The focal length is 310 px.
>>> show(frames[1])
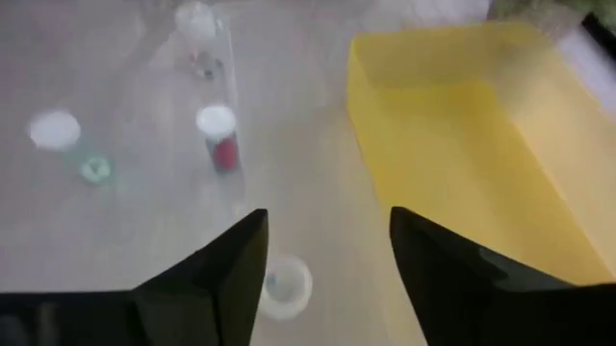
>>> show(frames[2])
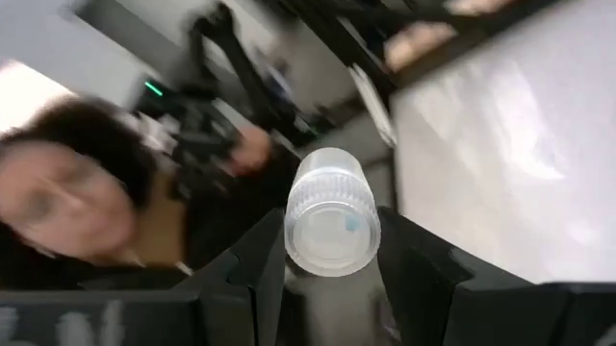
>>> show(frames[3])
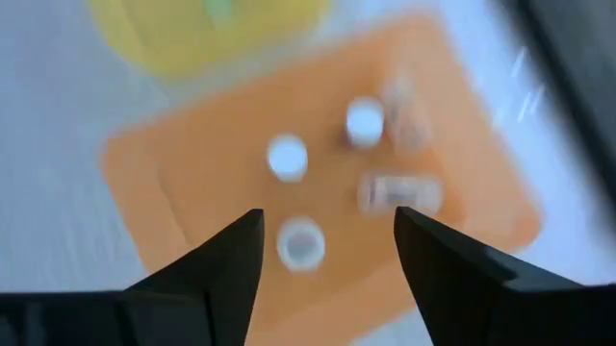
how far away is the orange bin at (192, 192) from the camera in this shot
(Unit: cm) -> 27.1
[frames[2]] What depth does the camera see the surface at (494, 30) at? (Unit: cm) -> 55.4
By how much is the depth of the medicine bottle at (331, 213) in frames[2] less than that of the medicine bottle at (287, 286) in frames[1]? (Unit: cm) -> 12.8
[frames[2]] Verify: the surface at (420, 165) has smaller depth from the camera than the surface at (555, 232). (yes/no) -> No.
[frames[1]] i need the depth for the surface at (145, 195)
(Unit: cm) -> 25.0
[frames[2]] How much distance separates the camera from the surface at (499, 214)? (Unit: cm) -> 40.4
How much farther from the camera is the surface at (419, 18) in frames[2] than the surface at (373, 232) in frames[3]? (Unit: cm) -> 30.6
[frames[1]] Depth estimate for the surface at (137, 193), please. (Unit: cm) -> 25.0
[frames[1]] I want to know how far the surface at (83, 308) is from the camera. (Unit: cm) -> 3.5
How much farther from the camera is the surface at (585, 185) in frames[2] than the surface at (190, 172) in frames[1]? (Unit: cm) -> 8.5
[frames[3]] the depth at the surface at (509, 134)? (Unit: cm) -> 29.8
